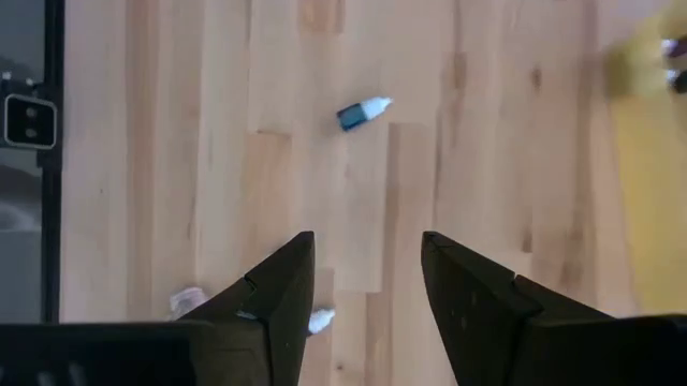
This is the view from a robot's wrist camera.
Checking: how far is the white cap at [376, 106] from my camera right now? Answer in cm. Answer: 30.3 cm.
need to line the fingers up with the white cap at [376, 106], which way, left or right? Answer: Right.
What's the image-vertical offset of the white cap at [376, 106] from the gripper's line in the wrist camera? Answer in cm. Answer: 1.7 cm up.
